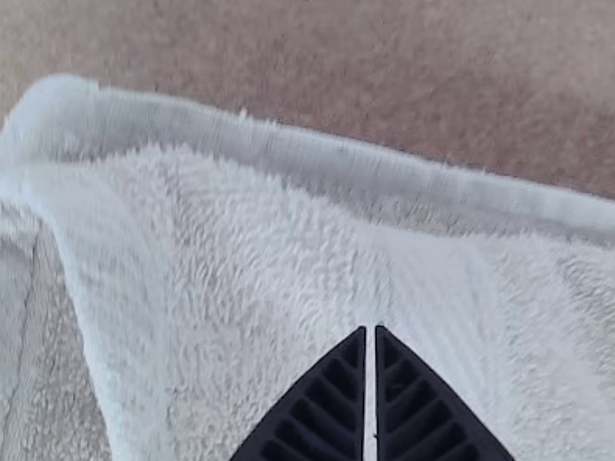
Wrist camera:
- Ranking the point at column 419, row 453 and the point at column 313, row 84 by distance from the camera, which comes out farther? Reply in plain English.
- The point at column 313, row 84 is the farther one.
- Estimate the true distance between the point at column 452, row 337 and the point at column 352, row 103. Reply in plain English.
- It comes to 6.0 cm.
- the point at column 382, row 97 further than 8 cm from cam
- Yes
